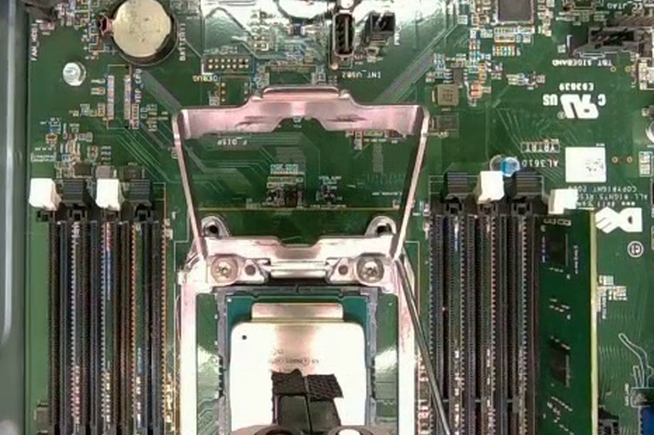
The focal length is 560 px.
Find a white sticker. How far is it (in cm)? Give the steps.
Location: (584, 162)
Edges: (564, 165), (605, 165)
Size in the image = 605 − 564 = 41 px
True size ≈ 1.3 cm
Depth = focal length × true size ÷ size in the image = 560 × 1.3 ÷ 41 = 17.8 cm
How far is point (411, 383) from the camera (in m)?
0.179
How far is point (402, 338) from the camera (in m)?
0.178
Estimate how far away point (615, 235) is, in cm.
17.9
